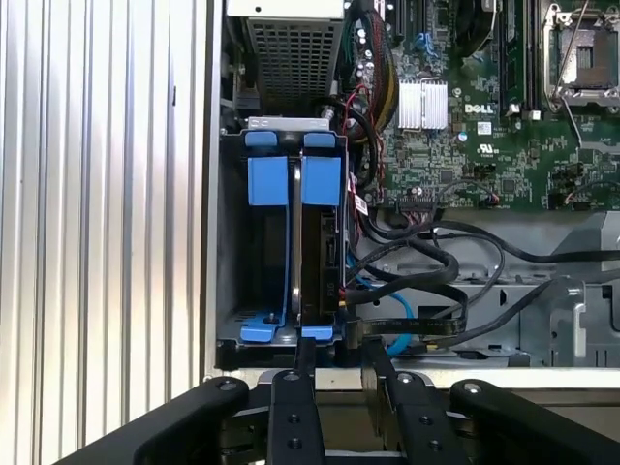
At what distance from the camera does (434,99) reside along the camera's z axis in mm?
346

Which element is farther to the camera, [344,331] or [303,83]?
[303,83]

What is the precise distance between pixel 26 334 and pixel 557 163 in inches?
20.31

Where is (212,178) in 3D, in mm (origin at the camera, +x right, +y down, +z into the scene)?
(-49, -30, 195)

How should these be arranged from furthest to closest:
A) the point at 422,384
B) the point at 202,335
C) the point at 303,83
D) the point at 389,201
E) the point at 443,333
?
1. the point at 389,201
2. the point at 303,83
3. the point at 202,335
4. the point at 443,333
5. the point at 422,384

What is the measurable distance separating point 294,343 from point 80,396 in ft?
0.856

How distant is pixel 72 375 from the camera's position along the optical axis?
34.6 cm

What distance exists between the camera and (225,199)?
21.2 centimetres

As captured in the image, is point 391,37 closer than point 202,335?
No

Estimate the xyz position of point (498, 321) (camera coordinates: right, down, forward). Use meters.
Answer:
(0.127, 0.056, 0.256)

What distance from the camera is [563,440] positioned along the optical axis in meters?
0.083

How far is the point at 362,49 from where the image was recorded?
0.347 metres

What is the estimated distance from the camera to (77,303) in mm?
349

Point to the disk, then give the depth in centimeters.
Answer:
(320,257), 21.2 centimeters

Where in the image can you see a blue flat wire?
[402, 342]

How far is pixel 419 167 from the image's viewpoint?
349 millimetres

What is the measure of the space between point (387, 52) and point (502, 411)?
25.5 cm

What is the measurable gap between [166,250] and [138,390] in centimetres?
13.1

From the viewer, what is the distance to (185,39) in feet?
1.205
